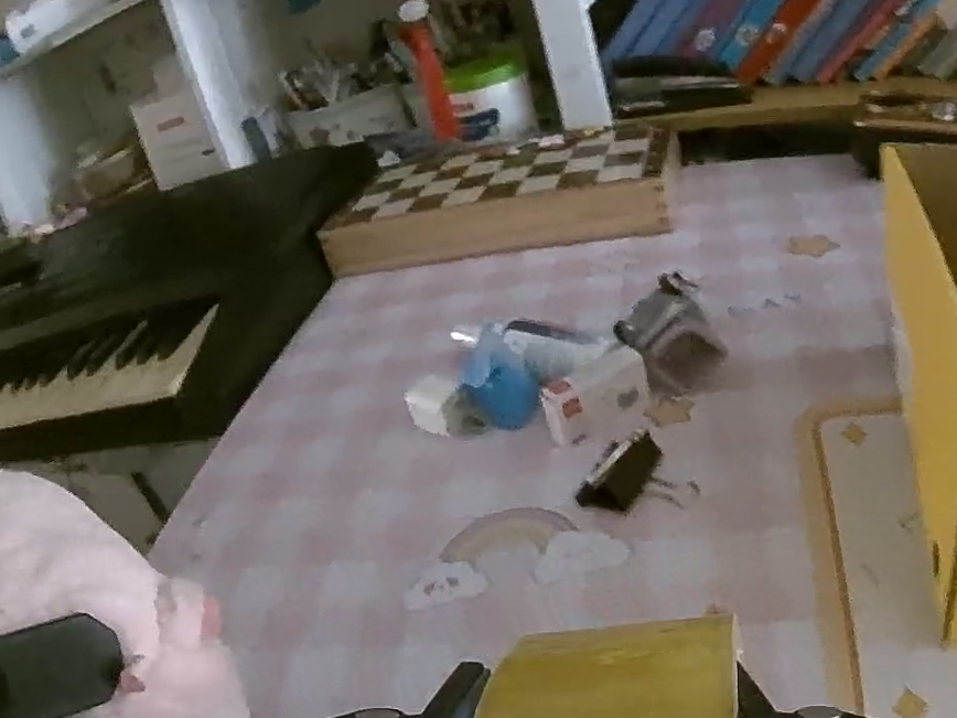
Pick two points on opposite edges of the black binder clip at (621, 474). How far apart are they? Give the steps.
Physical span ~ 4.4 cm
Edge pixels: (596, 509), (651, 436)
Span in pixels = sqrt((651 - 596)**2 + (509 - 436)**2) = 91 px
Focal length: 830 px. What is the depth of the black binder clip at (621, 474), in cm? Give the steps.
Depth = focal length * physical span / span in pixels = 830 * 4.4 / 91 = 40.1 cm
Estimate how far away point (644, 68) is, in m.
0.701
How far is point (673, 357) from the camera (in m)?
0.426
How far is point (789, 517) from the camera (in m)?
0.359
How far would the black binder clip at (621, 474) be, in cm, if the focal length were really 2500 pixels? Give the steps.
Depth = focal length * physical span / span in pixels = 2500 * 4.4 / 91 = 120.9 cm
